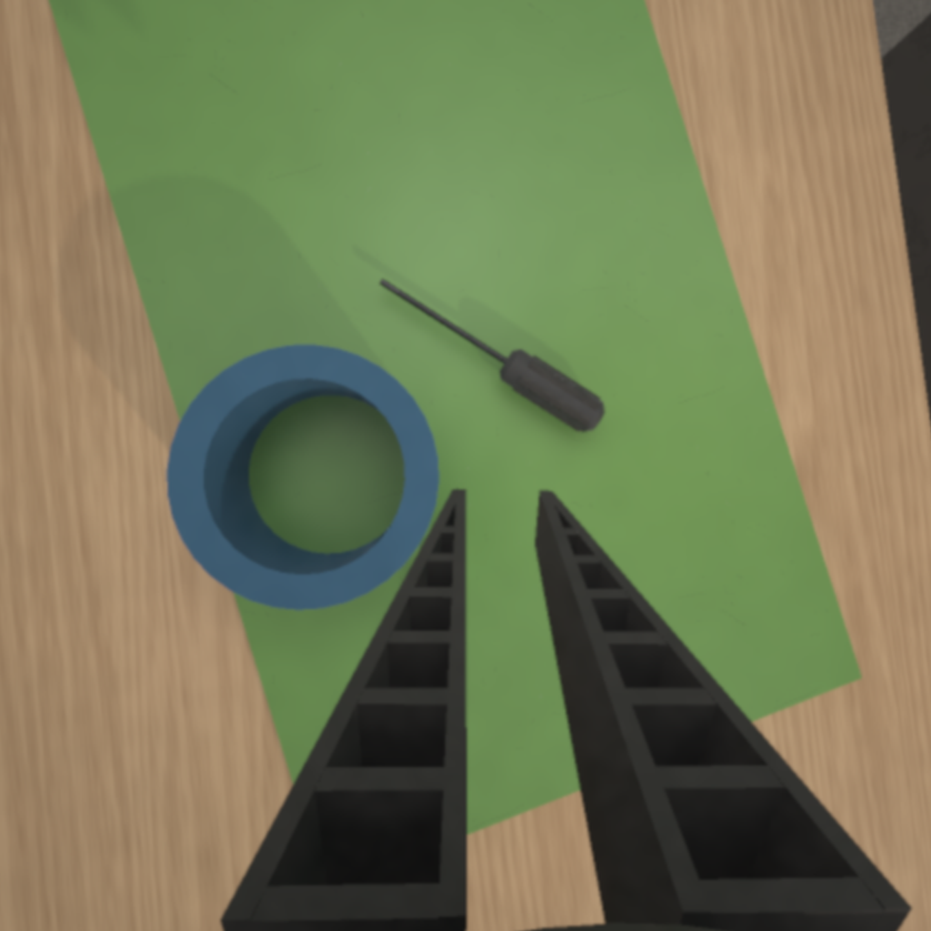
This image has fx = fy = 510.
Is the roll of tape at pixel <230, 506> right of the gripper or left of it? Answer: Left
What's the left-right separation from the fingertips to the screwdriver? Use millimeters. Answer: Right by 21 millimetres
If the hand keeps moving straight where it points, how far until the fingertips are level with the screwdriver? Use millimeters. Answer: About 115 millimetres
Am I to the right of the spot at pixel <815, 757>, meaning I should slide left? Answer: No
How far must you still advance to be level with the roll of tape? Use millimeters. Answer: About 74 millimetres
